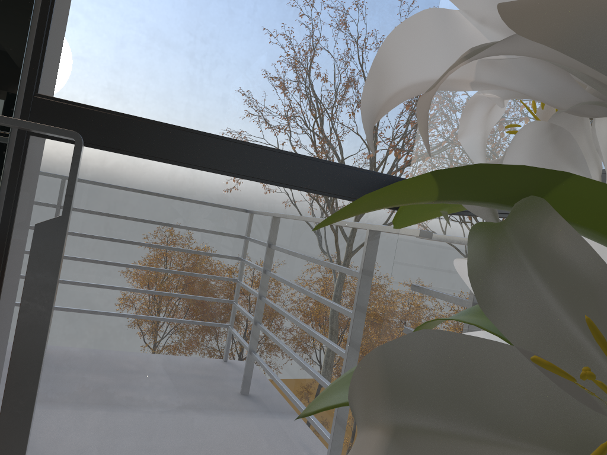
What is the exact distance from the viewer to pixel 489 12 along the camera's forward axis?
258 mm

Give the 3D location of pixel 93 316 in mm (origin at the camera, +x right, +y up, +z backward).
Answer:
(-1323, -595, -3309)

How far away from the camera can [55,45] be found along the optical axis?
5.44 m

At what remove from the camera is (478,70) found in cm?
28

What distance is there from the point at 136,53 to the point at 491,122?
356cm

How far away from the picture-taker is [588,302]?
0.61 ft

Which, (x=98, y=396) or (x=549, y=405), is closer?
(x=549, y=405)

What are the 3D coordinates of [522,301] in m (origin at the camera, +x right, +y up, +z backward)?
(0.08, -0.03, -0.20)

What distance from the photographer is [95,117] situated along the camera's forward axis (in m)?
1.20

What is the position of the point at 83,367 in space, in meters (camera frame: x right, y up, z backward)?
(-2.61, -1.73, -6.24)

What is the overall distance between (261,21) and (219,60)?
0.47 m

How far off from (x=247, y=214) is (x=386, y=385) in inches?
145

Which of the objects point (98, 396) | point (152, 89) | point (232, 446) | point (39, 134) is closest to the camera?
point (39, 134)

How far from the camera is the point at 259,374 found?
22.4 ft

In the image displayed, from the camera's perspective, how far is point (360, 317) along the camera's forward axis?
6.40 m

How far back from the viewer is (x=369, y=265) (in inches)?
264

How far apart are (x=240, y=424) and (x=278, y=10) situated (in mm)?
4713

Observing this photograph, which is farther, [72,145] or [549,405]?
[72,145]

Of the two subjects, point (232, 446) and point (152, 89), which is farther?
point (232, 446)

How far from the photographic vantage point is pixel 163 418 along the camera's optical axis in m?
6.04

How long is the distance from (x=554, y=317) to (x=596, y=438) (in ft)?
0.16

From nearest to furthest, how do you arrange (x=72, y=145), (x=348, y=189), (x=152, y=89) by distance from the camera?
(x=348, y=189), (x=72, y=145), (x=152, y=89)

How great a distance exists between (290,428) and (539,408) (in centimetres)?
654
